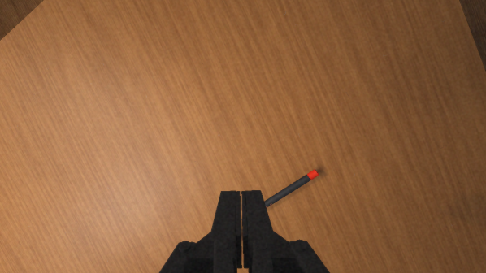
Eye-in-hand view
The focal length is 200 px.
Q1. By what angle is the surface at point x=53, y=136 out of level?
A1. ~0°

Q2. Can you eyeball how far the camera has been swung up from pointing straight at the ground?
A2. ~10°

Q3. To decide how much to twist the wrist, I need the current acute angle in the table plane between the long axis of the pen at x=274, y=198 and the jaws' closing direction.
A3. ~36°

